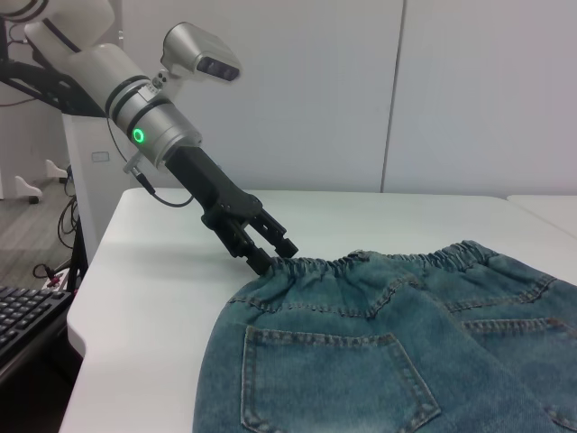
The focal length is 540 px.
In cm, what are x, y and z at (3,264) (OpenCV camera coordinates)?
(-118.1, 19.0, 223.7)

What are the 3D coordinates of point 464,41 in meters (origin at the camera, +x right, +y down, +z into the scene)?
(0.255, -0.263, 0.823)

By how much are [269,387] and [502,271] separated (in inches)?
12.23

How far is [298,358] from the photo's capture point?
0.402m

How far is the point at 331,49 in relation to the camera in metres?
0.802

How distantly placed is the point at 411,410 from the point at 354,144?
561 mm

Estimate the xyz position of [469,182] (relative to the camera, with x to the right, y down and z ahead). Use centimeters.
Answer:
(29.0, -5.8, 91.1)

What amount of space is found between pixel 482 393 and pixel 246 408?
0.154m

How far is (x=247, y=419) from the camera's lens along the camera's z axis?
33.6 centimetres

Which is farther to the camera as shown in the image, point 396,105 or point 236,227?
point 396,105

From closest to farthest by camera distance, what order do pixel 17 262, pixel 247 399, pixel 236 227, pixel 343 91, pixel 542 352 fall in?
pixel 247 399 < pixel 542 352 < pixel 236 227 < pixel 343 91 < pixel 17 262

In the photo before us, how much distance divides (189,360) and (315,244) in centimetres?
26.9

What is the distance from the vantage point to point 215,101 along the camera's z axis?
0.813 meters

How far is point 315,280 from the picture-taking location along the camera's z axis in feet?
1.718

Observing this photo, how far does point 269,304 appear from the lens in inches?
18.81

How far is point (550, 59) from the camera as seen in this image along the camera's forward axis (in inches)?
33.54

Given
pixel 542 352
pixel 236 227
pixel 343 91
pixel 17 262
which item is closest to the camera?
pixel 542 352

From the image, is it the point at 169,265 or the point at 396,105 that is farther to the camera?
the point at 396,105

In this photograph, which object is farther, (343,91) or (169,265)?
(343,91)

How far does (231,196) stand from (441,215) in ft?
1.258

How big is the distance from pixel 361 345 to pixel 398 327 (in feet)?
0.146

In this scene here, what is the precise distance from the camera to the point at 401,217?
0.763 metres

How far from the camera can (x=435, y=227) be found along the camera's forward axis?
0.727 meters
